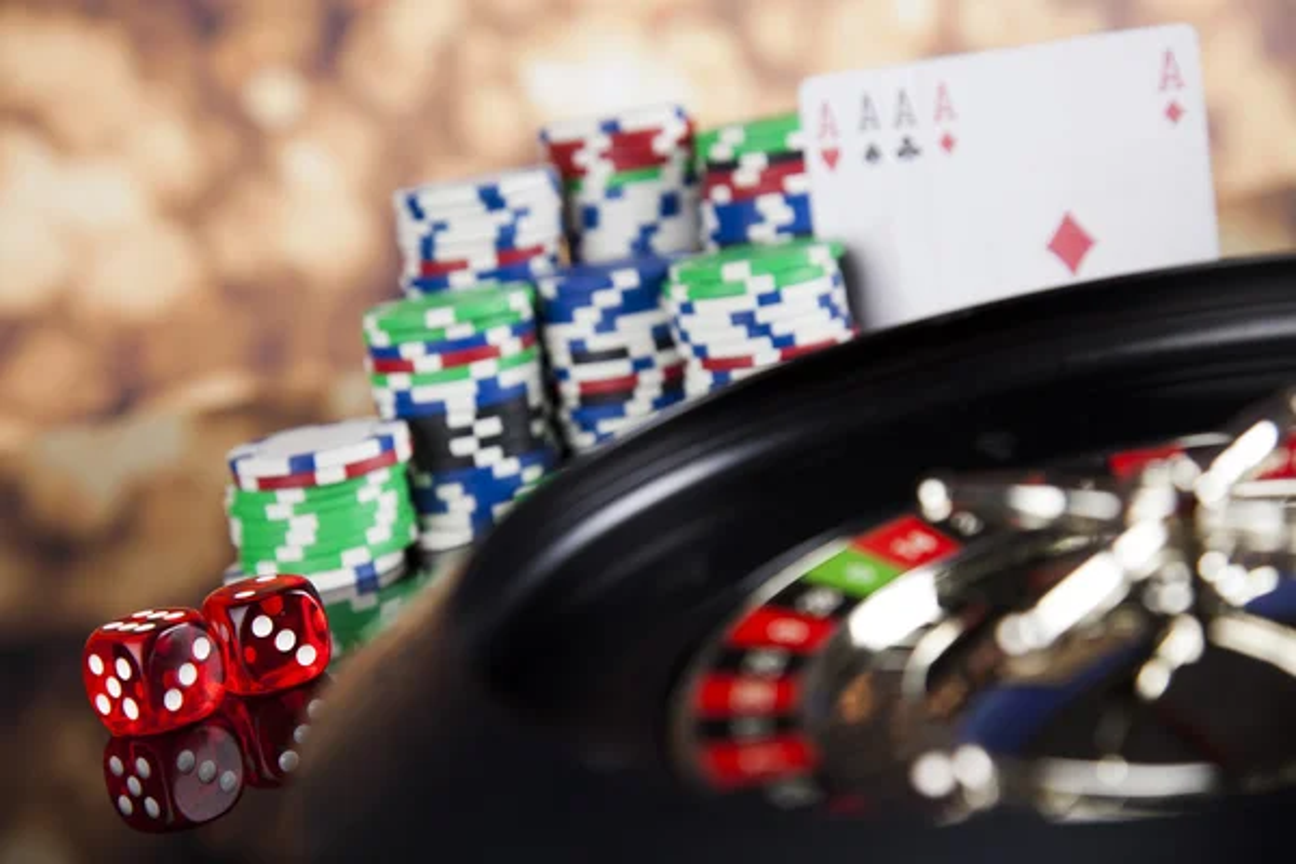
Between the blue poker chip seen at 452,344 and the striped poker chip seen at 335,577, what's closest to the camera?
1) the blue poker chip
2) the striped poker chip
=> 2
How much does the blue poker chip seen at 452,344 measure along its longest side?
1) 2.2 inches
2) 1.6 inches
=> 2
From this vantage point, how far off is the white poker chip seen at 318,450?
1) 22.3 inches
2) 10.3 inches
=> 1
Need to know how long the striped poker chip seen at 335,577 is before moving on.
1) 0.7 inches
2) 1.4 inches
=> 2
